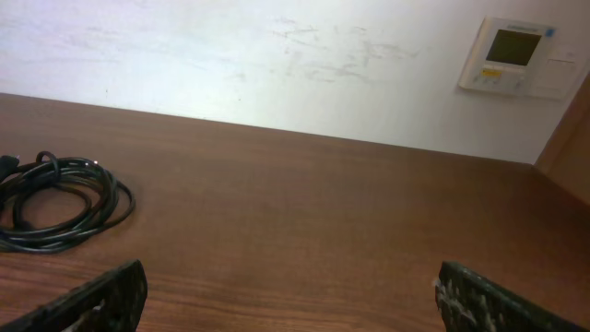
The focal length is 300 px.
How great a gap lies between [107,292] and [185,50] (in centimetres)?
55.5

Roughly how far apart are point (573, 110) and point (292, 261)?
65.6 cm

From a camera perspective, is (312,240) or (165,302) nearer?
(165,302)

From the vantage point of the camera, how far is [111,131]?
1.690ft

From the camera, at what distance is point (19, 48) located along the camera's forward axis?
0.550 metres

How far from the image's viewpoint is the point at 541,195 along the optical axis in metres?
0.539

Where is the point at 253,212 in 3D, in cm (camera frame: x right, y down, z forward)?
(-4.9, 6.0, 38.2)

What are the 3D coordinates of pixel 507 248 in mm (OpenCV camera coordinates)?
(285, 110, 392)

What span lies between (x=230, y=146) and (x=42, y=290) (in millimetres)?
328

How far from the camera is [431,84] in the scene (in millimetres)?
577

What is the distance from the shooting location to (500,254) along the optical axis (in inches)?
14.91

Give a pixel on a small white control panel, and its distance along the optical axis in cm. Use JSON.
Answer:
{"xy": [512, 57], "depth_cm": 53.7}

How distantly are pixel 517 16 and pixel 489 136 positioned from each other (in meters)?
0.232

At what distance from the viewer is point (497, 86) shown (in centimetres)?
56.5

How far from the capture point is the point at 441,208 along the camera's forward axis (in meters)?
0.453

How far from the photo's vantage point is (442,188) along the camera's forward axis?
20.01 inches

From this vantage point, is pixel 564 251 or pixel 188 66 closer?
pixel 564 251

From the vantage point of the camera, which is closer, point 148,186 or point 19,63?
point 148,186
